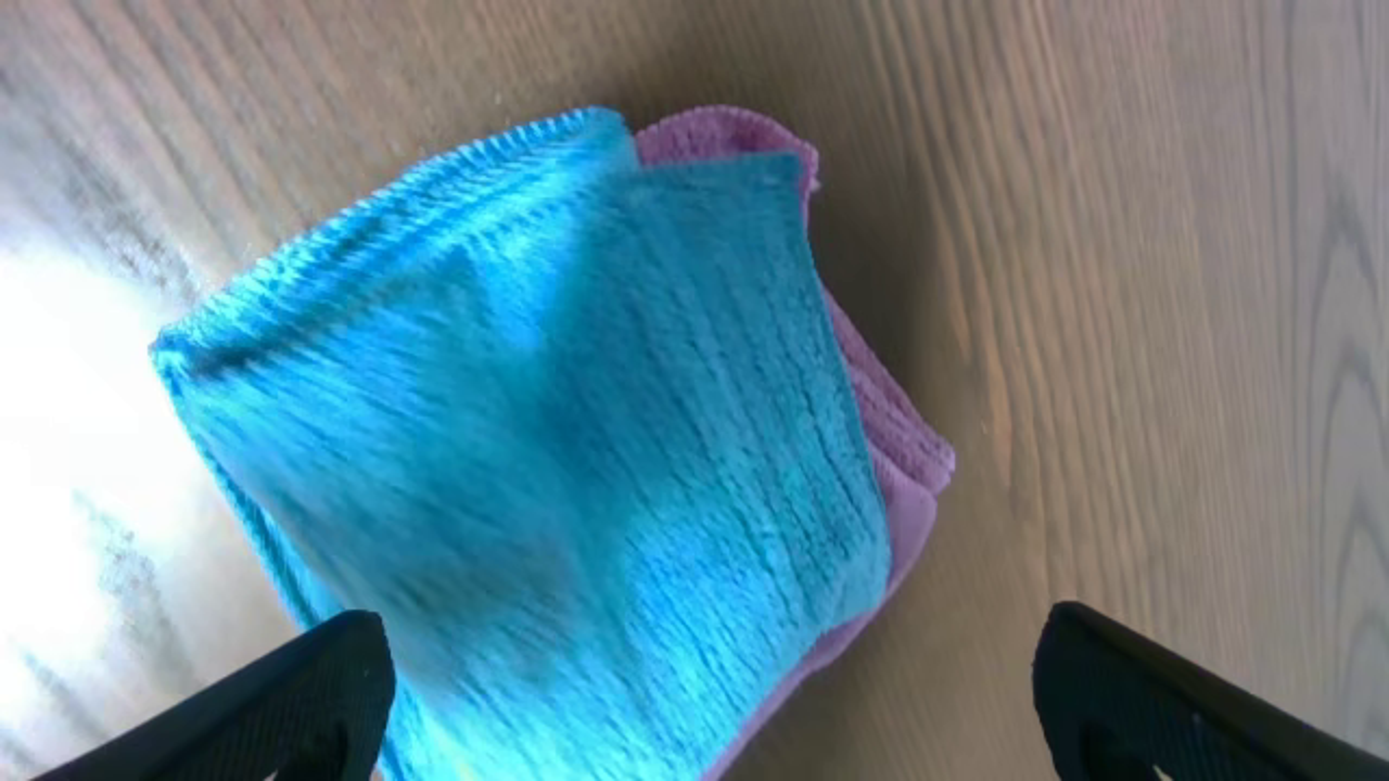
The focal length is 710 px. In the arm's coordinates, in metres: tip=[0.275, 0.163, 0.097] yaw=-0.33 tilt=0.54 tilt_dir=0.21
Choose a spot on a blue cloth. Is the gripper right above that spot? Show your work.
Blue cloth: pixel (508, 389)
Where the gripper would land: (569, 509)
Gap right in the picture ≈ -0.011 m
Gap up in the picture ≈ 0.025 m
Picture right, in the arm's axes = (cos(yaw), sin(yaw)) = (cos(-0.33), sin(-0.33)) = (0.946, -0.324)
Picture up, in the arm's axes = (-sin(yaw), cos(yaw)) = (0.324, 0.946)
Move = gap right · picture right + gap up · picture up = -0.011 · (0.946, -0.324) + 0.025 · (0.324, 0.946) = (-0.002, 0.027) m
New position = tip + move = (0.275, 0.163) + (-0.002, 0.027) = (0.273, 0.190) m
Length of the move = √((-0.002)² + 0.027²) = 0.027 m
Lined up (within 0.02 m)? 0.027 ≥ 0.02, so no
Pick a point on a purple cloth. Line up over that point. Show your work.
Purple cloth: pixel (717, 131)
Where the gripper would land: (569, 509)
Gap right in the picture ≈ 0.040 m
Gap up in the picture ≈ 0.079 m
Picture right, in the arm's axes = (cos(yaw), sin(yaw)) = (cos(-0.33), sin(-0.33)) = (0.946, -0.324)
Picture up, in the arm's axes = (-sin(yaw), cos(yaw)) = (0.324, 0.946)
Move = gap right · picture right + gap up · picture up = 0.040 · (0.946, -0.324) + 0.079 · (0.324, 0.946) = (0.063, 0.062) m
New position = tip + move = (0.275, 0.163) + (0.063, 0.062) = (0.338, 0.225) m
Length of the move = √(0.063² + 0.062²) = 0.088 m
Already lined up (within 0.02 m)? 0.088 ≥ 0.02, so no
